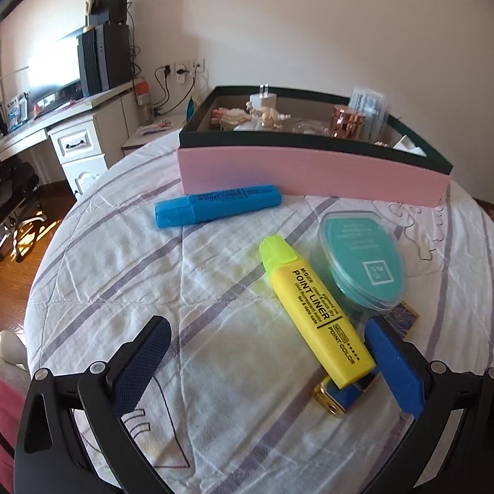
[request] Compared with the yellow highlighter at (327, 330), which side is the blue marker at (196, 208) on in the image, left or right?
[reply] left
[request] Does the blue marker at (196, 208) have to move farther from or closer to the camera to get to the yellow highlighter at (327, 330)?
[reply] closer
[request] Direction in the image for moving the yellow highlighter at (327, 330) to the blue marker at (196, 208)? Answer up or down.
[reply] up
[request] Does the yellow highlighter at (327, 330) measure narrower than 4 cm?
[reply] yep
